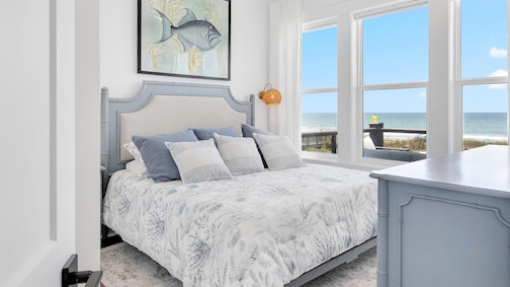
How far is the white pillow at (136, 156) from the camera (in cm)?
312.5
